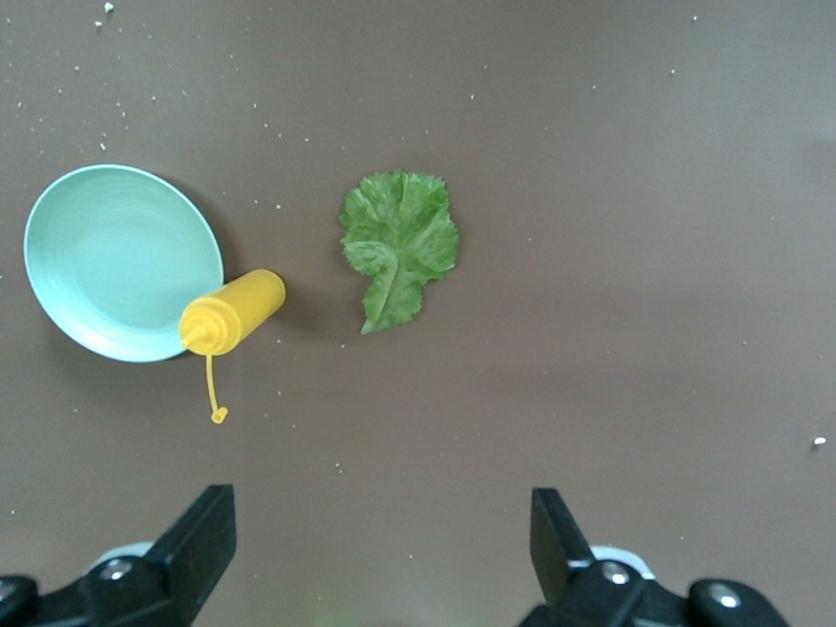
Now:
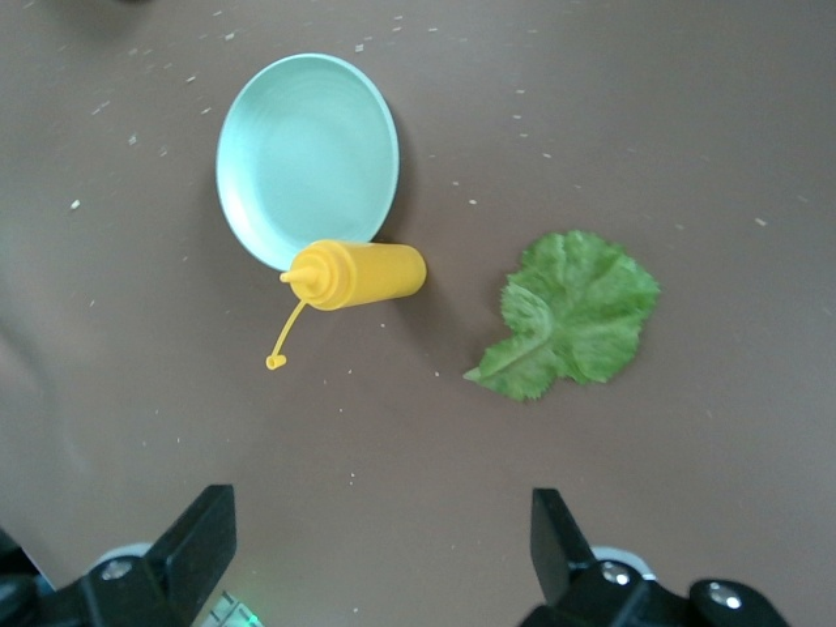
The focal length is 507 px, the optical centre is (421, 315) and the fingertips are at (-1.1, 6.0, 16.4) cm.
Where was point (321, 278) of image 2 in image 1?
[211, 329]
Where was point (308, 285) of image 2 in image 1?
[204, 340]
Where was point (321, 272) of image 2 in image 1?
[207, 324]
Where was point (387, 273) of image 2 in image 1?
[255, 297]
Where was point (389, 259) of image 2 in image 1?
[249, 286]
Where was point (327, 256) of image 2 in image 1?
[203, 311]
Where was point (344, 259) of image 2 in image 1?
[217, 305]
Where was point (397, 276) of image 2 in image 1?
[263, 294]
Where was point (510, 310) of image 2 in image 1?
[358, 263]
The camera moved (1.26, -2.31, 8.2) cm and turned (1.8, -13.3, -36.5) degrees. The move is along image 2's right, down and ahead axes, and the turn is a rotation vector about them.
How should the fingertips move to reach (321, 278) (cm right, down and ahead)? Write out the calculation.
Match in image 1: (211, 329)
Lens distortion: small
With the camera's turn undone = (211, 329) rotated by (-1.8, 13.3, 36.5) degrees = (357, 258)
Shift in x = 357 - 321 = 36 px
Pixels from centre = 357 - 421 = -64 px
Depth = (focal length * move right - pixels from centre * move ahead) / shift = (507 * 1.26 - (-64) * 8.2) / 36 = (638.82 - (-524.8)) / 36 = 1163.62 / 36 = 32.3 cm
Right of the camera = (x - centre x) * depth / focal length = (321 - 421) * 32.3 / 507 = -6.4 cm
Down from the camera = (y - centre y) * depth / focal length = (278 - 315) * 32.3 / 507 = -2.4 cm
Offset = (right, down, depth) - fingertips = (-6.4, -2.4, 32.3) - (-1.1, 6.0, 16.4) = (-5.3, -8.4, 15.9) cm
Between the fingers? no
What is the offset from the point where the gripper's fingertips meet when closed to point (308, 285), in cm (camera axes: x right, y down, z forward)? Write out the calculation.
Match in image 1: (204, 340)
Lens distortion: small
With the camera's turn undone = (204, 340) rotated by (-1.8, 13.3, 36.5) degrees = (346, 263)
Shift in x = 346 - 308 = 38 px
Pixels from centre = 346 - 421 = -75 px
Depth = (focal length * move right - pixels from centre * move ahead) / shift = (507 * 1.26 - (-75) * 8.2) / 38 = (638.82 - (-615)) / 38 = 1253.82 / 38 = 33.0 cm
Right of the camera = (x - centre x) * depth / focal length = (308 - 421) * 33.0 / 507 = -7.4 cm
Down from the camera = (y - centre y) * depth / focal length = (285 - 315) * 33.0 / 507 = -2.0 cm
Offset = (right, down, depth) - fingertips = (-7.4, -2.0, 33.0) - (-1.1, 6.0, 16.4) = (-6.3, -8.0, 16.6) cm
Between the fingers? no
